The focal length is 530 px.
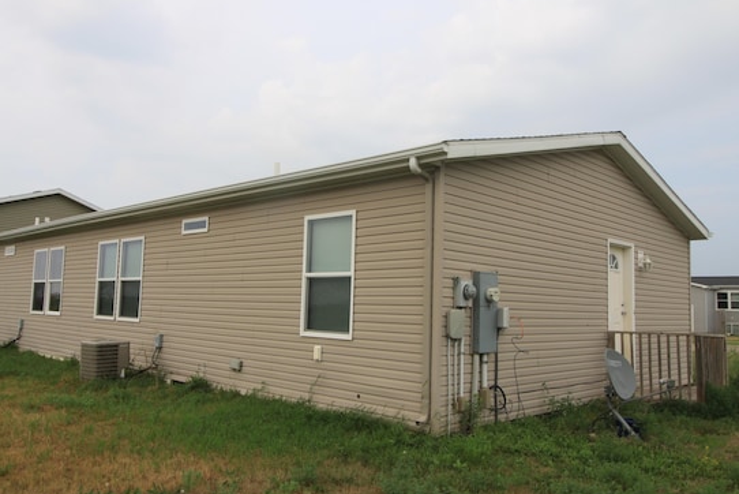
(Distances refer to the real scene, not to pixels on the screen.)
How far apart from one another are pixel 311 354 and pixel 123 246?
5382 mm

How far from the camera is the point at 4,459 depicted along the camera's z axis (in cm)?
440

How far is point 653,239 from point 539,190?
350 cm

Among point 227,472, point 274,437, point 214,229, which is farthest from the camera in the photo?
point 214,229

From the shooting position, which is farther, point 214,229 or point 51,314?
point 51,314

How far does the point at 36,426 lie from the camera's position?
18.1 ft

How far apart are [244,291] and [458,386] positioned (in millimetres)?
3419

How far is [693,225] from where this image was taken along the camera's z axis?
9.56 metres

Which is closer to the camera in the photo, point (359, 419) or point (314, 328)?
point (359, 419)

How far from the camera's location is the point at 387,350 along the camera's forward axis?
18.5 feet

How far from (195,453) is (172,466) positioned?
34 centimetres

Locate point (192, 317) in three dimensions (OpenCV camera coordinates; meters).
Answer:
(-2.75, 1.10, 8.21)

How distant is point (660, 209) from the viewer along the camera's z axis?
30.4 feet

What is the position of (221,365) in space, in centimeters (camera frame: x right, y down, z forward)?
(-214, 170, 761)

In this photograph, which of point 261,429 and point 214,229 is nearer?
point 261,429

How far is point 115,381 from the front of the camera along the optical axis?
8217 millimetres

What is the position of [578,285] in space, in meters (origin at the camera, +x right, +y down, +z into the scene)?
(2.86, 0.53, 7.31)

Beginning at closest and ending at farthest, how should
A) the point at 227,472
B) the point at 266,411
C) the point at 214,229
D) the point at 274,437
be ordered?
the point at 227,472, the point at 274,437, the point at 266,411, the point at 214,229

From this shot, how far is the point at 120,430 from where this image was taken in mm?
5341

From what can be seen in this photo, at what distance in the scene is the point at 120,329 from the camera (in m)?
9.57

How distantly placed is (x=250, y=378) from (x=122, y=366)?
9.43 ft

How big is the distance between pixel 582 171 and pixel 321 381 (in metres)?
4.66

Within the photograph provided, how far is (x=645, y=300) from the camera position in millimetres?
8614
